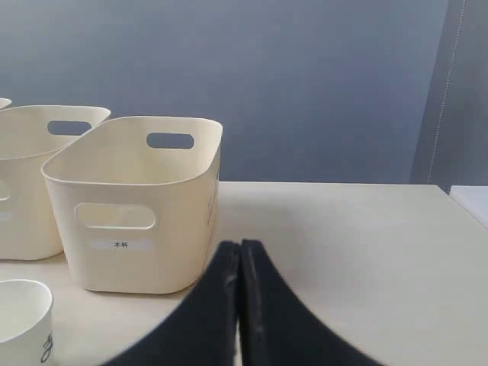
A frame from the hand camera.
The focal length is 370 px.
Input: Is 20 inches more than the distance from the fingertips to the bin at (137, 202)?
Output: yes
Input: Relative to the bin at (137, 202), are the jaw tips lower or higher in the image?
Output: lower
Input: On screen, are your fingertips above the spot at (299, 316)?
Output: yes
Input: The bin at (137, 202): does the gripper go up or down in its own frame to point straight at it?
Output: down
